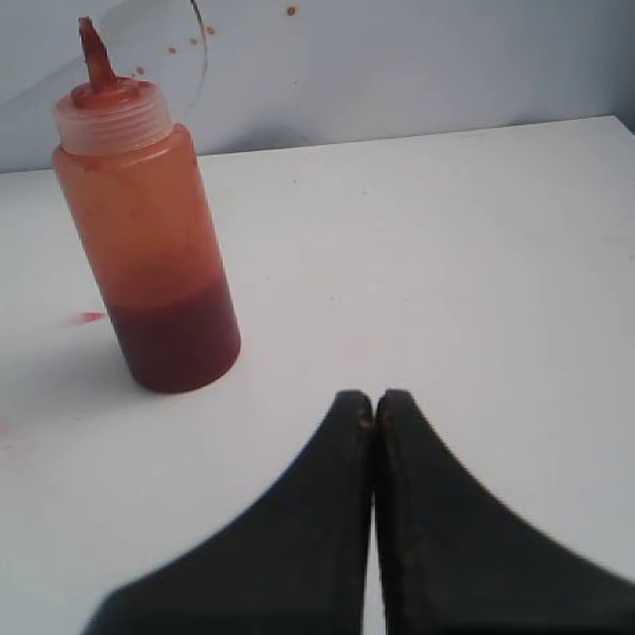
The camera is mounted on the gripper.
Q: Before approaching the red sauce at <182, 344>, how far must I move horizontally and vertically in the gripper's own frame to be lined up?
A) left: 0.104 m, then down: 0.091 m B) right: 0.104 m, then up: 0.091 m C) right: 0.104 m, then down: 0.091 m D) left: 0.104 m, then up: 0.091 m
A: A
